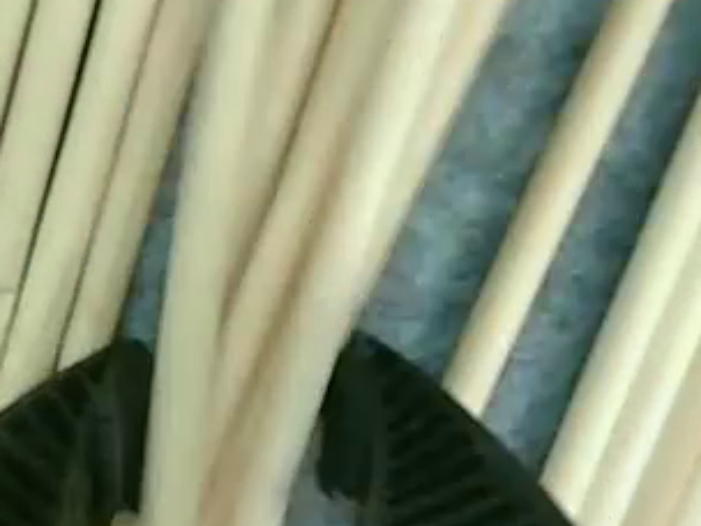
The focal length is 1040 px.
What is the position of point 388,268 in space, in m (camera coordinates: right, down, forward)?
(0.005, 0.001, 0.130)

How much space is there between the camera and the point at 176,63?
0.388 feet

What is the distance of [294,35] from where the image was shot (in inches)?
4.66

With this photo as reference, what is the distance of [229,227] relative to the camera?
120mm

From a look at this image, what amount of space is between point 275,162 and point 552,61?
0.117 ft

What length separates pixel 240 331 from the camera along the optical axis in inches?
4.90

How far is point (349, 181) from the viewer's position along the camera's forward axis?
12.0cm

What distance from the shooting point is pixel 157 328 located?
0.129 metres

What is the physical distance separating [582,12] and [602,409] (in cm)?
4.9

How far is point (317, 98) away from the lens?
4.76 inches

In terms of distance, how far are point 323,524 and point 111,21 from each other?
0.069m

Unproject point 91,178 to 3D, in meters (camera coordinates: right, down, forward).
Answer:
(-0.030, -0.010, 0.119)

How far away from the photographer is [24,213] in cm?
12.0

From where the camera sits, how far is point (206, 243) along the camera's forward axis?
116mm

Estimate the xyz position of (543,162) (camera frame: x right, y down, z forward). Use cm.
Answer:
(2.3, -1.2, 12.9)

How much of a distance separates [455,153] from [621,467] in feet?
0.148

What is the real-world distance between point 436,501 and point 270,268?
0.036 meters

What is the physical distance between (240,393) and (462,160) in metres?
0.039
